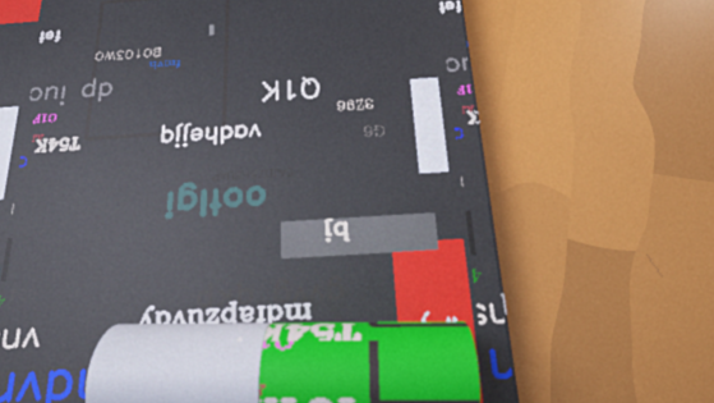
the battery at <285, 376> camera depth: 0.09 meters
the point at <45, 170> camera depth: 0.12 meters
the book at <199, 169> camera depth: 0.12 meters
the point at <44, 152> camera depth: 0.13 meters
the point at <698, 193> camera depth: 0.13 meters
